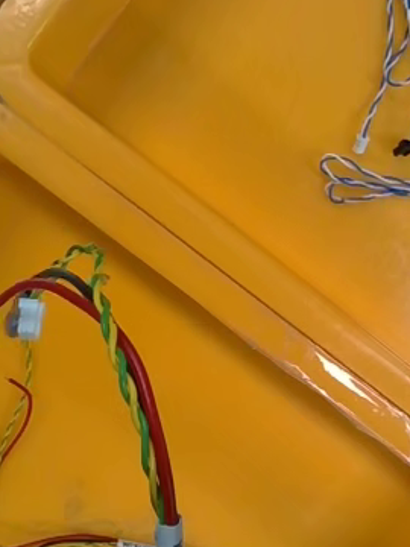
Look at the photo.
[request] What's the depth to pixel (x=307, y=29)? (in cm) Just the number.
[reply] 29
[request] is pixel (x=104, y=23) nearer to camera compared to pixel (x=252, y=328)
Answer yes or no.
[reply] No
[request] If I'm looking through this camera, how far away is pixel (x=152, y=114)? (in cm) Just the number.
[reply] 29
[request] please estimate depth for pixel (x=70, y=467)
(in cm) Just the number.
[reply] 30
[request] Quick one: depth of pixel (x=35, y=442)? (in cm) Just the number.
[reply] 30
